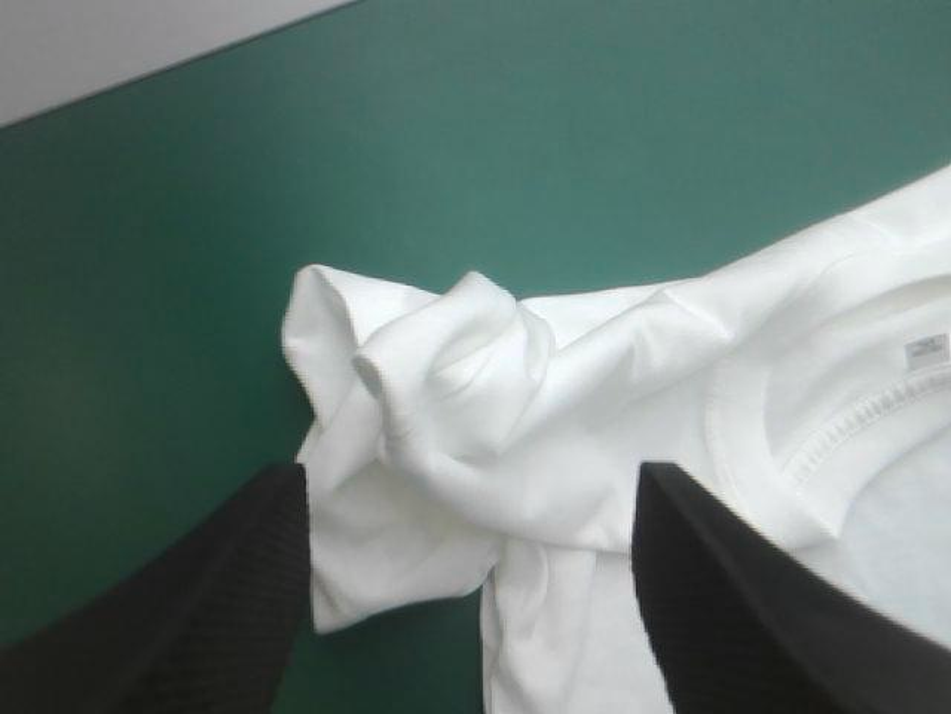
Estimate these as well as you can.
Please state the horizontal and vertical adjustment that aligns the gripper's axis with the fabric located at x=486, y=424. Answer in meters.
right 0.005, down 0.045
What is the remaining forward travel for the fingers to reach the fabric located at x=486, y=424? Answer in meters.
0.111
